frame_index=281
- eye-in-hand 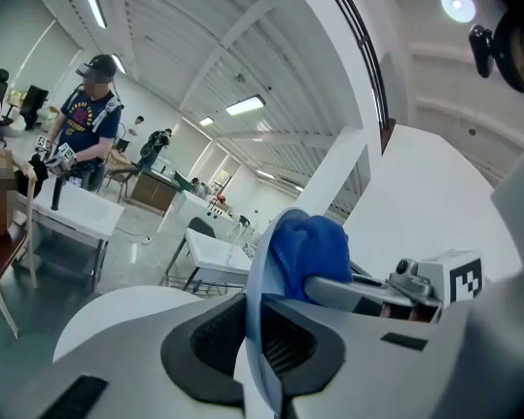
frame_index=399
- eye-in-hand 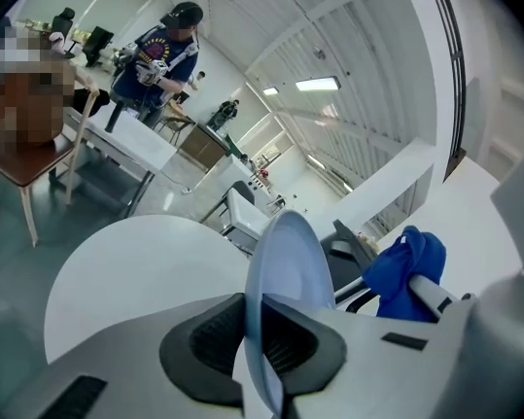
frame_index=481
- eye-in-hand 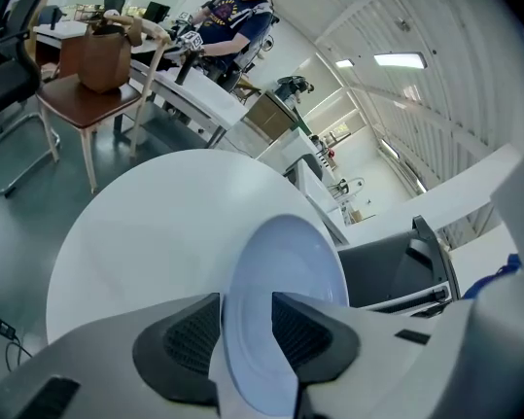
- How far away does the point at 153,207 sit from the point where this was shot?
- 0.12 meters
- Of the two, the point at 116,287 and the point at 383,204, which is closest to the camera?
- the point at 116,287
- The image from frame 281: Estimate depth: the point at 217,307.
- 0.07 meters
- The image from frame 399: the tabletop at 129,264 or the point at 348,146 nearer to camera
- the tabletop at 129,264
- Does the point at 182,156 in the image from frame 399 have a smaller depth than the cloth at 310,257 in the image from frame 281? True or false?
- false
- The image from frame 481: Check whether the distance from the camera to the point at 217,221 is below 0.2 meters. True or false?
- true
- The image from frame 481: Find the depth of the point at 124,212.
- 0.10 meters
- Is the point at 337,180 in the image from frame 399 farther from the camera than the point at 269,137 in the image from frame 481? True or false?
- true
